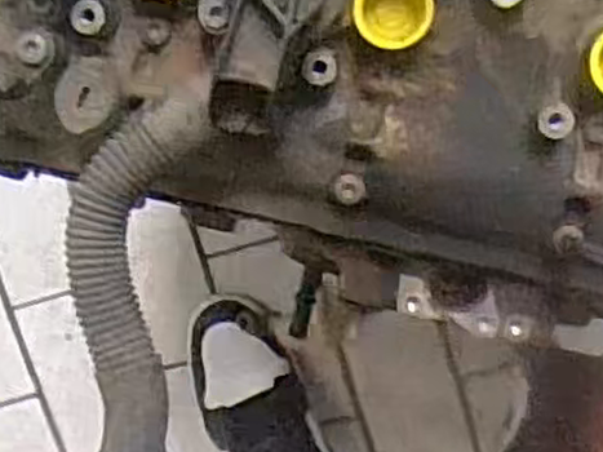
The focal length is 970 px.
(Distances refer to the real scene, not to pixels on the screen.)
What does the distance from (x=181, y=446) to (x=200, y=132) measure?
0.748m

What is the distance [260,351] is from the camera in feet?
3.106

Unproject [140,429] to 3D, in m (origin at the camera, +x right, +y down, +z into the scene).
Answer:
(-0.059, 0.074, 0.350)

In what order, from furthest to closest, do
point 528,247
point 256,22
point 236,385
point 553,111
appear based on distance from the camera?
point 236,385, point 528,247, point 553,111, point 256,22

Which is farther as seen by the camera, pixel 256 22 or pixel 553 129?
pixel 553 129

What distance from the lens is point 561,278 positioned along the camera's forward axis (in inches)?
16.07

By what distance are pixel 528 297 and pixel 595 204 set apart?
5.6 cm

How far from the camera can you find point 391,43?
35.9 centimetres

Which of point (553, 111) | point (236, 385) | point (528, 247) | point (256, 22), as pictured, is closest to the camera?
point (256, 22)

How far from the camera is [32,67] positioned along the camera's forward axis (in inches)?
13.81

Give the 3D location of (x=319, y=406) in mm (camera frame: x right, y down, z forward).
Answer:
(19, 188, 1014)

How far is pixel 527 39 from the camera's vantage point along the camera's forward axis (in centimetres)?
36.7

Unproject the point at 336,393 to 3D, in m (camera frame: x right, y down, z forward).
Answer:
(0.036, 0.173, 1.006)

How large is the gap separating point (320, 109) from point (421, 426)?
665 millimetres

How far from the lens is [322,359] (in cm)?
100.8

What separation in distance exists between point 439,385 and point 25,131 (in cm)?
64.6

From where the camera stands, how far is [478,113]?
0.374 m

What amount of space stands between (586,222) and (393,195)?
0.250 feet

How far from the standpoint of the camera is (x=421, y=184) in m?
0.388

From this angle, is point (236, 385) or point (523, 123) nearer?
point (523, 123)

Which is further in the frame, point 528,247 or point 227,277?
point 227,277

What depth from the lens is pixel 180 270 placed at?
3.161ft

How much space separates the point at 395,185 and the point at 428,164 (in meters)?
0.016
